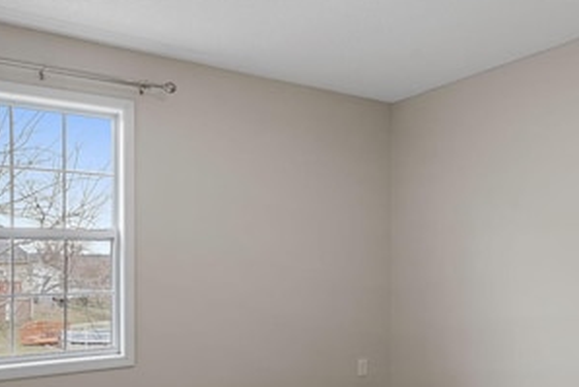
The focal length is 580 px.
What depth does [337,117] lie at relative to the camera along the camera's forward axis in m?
4.51

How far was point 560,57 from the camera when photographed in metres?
3.37

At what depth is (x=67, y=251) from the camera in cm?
360

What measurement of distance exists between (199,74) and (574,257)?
2.59m

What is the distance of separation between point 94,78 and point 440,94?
7.54ft

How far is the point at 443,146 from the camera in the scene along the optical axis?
421 cm

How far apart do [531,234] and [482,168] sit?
0.62 metres

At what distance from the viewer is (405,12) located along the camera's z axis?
3.08m

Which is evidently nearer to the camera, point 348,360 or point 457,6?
point 457,6

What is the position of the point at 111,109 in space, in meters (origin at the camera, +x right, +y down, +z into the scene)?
(-1.03, -0.47, 3.73)

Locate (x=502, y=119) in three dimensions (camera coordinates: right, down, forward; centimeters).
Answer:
(139, -47, 374)

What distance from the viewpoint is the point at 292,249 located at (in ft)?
13.8

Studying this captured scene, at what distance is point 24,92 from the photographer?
348cm

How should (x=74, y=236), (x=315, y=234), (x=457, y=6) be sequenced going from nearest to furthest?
(x=457, y=6) → (x=74, y=236) → (x=315, y=234)

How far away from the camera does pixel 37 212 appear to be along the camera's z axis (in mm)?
3542

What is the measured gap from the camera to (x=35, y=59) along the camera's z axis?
139 inches

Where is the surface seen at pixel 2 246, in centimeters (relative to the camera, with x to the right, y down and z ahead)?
(-156, 31, 344)

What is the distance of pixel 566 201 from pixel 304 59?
1830 mm

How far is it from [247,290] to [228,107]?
1.23 m

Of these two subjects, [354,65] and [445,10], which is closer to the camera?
[445,10]

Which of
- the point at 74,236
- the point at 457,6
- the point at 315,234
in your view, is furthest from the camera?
the point at 315,234

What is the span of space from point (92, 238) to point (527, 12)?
2.73 metres

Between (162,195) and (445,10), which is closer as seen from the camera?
(445,10)
